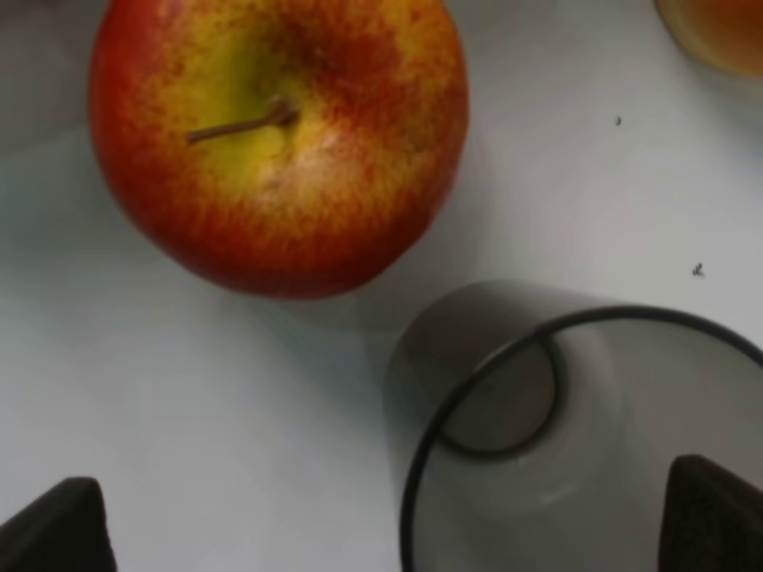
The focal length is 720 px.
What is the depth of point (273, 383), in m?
0.220
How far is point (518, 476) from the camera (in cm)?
22.8
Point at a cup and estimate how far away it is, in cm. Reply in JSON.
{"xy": [523, 404], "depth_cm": 23.4}
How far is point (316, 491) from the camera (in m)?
0.226
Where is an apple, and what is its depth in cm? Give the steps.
Position in the image: (279, 136)
Opposite edges: (94, 149), (461, 149)
Span in pixels = 461 - 94 = 367 px
Real span ≈ 7.4 cm
Distance = focal length * real span / span in pixels = 720 * 7.4 / 367 = 14.5 cm
